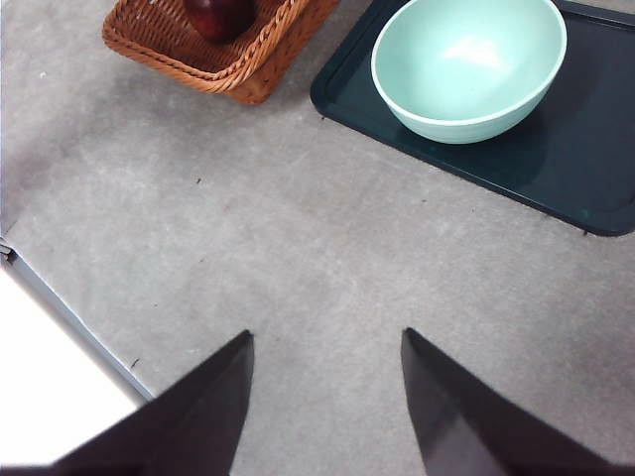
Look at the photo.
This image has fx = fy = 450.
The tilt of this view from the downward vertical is 29°.
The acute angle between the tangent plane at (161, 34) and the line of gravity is 25°.
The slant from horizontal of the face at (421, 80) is 45°.
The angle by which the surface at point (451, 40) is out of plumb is 45°.
